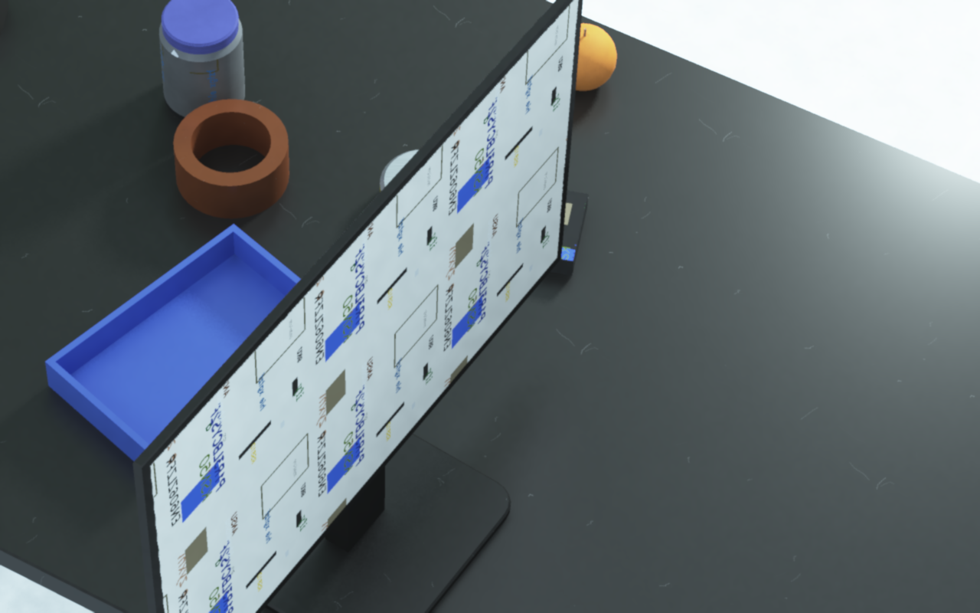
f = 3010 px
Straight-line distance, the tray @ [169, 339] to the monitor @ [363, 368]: 0.40 m.
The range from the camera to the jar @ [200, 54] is 2.84 m.
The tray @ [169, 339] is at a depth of 2.76 m.
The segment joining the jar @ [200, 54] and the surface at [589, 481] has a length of 0.56 m.
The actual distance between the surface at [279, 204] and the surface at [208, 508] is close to 0.65 m.
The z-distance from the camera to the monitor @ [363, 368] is 2.41 m.
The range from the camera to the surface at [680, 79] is 2.98 m.
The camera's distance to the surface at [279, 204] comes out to 2.87 m.
